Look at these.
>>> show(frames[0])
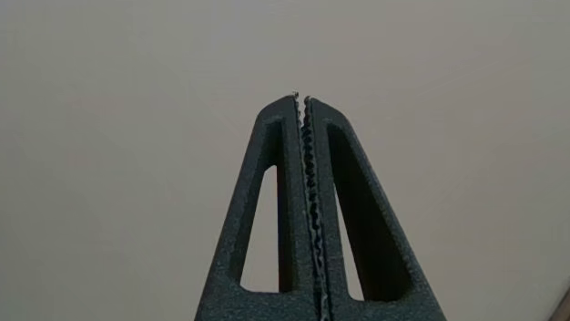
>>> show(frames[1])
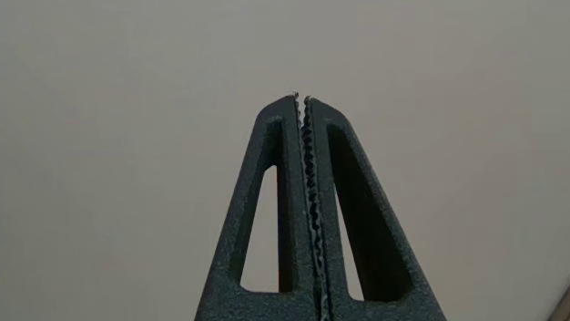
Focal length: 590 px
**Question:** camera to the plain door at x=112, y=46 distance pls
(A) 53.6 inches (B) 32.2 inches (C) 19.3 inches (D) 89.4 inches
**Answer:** (C)

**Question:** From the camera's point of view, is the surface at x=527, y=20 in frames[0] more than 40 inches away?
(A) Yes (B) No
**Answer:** (B)

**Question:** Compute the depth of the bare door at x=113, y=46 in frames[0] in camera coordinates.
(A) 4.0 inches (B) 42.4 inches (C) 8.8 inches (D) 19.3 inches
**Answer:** (D)

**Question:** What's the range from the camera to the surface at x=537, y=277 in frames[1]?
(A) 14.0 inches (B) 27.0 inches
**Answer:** (B)

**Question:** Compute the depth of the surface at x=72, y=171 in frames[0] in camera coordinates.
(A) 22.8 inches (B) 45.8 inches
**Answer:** (A)

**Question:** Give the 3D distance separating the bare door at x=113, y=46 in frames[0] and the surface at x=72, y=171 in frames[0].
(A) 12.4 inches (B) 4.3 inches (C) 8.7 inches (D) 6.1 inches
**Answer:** (D)

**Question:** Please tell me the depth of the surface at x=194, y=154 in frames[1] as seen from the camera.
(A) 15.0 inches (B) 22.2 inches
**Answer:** (B)

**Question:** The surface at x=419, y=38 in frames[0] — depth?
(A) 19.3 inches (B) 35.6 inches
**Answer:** (A)

